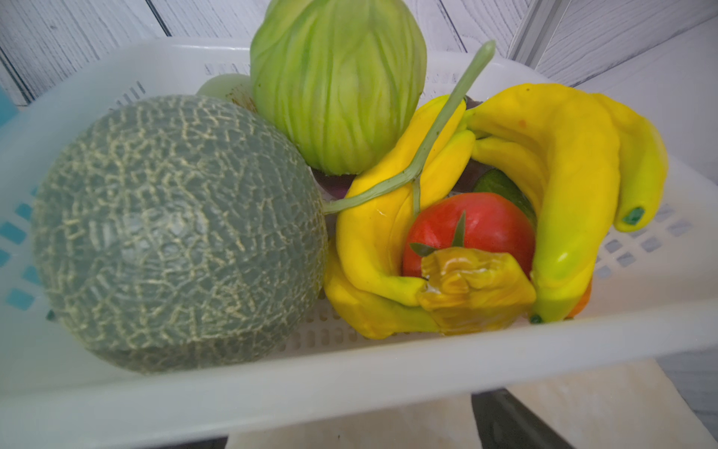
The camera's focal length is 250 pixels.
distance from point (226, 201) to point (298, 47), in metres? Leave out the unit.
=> 0.061
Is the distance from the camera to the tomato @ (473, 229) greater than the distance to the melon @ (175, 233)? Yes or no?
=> Yes.
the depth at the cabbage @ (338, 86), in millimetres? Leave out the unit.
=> 91
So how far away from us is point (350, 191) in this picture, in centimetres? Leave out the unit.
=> 12.0
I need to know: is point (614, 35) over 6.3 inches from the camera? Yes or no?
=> Yes.
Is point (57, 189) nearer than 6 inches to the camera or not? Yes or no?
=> Yes.
